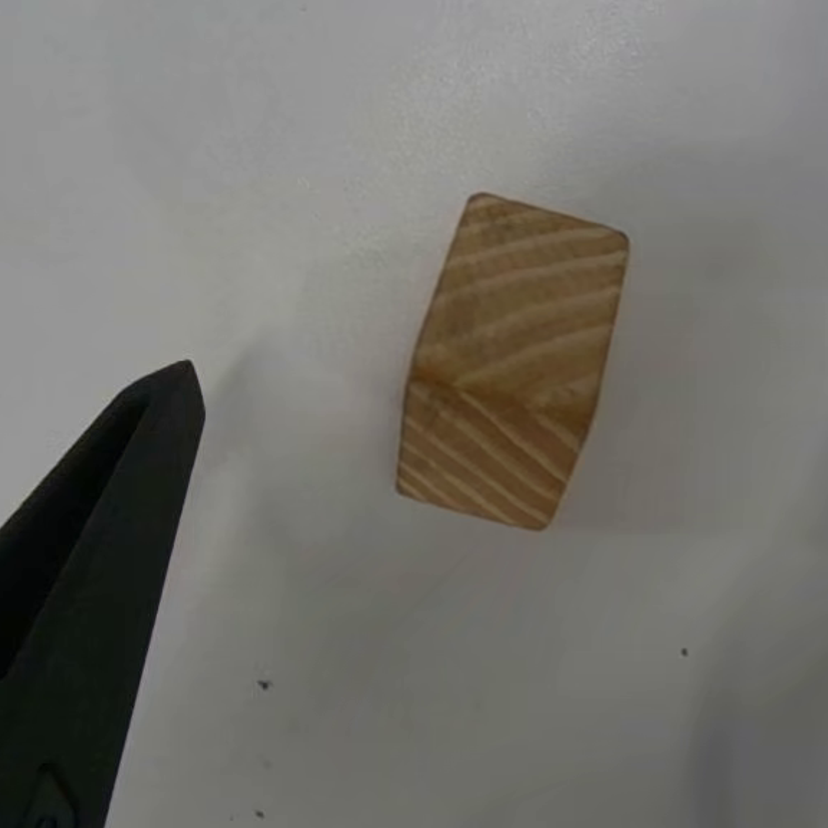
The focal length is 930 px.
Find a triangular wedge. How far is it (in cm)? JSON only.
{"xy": [512, 365], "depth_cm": 12.0}
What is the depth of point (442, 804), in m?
0.158
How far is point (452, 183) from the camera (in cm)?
13.6
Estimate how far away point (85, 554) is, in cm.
8.5
